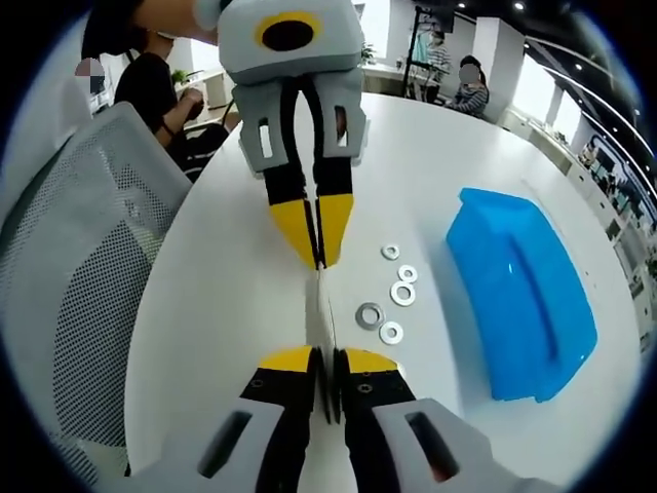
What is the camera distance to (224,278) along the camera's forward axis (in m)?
0.15

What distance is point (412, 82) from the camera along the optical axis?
151.6cm

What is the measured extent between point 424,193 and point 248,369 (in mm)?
237

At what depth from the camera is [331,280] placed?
0.15 meters

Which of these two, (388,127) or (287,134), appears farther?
(388,127)

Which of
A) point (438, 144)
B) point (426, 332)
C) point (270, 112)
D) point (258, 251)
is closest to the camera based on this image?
point (270, 112)

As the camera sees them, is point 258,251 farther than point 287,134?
Yes

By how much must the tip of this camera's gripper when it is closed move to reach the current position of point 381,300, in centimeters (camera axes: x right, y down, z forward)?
(3.2, -2.7, 2.0)

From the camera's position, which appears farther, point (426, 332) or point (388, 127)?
point (388, 127)

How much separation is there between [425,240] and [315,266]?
0.344 ft

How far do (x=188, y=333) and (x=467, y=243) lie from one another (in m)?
0.22

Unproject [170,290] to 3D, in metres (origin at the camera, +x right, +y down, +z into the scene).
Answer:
(-0.129, 0.032, 0.140)

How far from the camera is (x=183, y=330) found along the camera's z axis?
12.3 centimetres

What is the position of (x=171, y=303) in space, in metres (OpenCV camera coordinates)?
(-0.123, 0.041, 0.134)

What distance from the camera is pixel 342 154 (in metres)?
0.12

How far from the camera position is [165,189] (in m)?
0.20

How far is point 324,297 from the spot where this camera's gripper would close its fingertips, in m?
0.04

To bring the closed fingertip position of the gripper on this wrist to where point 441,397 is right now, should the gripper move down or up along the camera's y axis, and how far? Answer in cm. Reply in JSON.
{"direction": "down", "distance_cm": 3.2}

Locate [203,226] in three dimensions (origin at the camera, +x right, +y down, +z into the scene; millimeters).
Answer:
(-121, -24, 183)

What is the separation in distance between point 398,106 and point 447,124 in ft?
0.46

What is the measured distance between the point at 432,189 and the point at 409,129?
0.20 m

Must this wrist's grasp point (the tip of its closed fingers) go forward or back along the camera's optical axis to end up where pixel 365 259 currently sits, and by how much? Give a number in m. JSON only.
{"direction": "forward", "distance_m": 0.041}

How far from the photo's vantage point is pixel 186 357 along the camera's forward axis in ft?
0.36

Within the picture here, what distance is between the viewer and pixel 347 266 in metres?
0.16

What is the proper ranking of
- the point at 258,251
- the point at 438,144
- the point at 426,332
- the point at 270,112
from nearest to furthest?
the point at 270,112
the point at 426,332
the point at 258,251
the point at 438,144

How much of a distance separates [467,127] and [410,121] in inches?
8.85

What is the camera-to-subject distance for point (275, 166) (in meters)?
0.12
